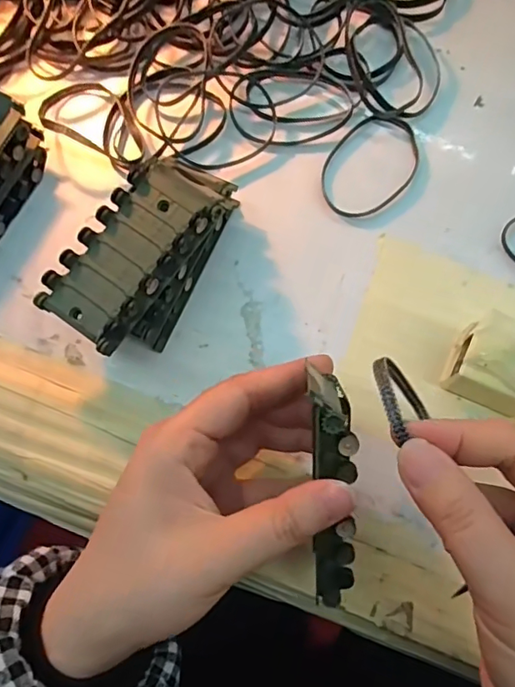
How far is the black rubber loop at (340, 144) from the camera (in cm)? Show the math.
Edges: (369, 116), (369, 218)
Real size ≈ 5.9 cm
Size in pixels = 218 − 116 = 102 px
Focal length ≈ 530 px
Depth = focal length × real size / size in pixels = 530 × 5.9 / 102 = 30.7 cm
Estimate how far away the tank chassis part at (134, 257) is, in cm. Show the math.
Edges: (190, 168), (95, 349)
Real size ≈ 10.5 cm
Size in pixels = √((190 − 95)² + (349 − 168)²) = 204 px
Depth = focal length × real size / size in pixels = 530 × 10.5 / 204 = 27.3 cm
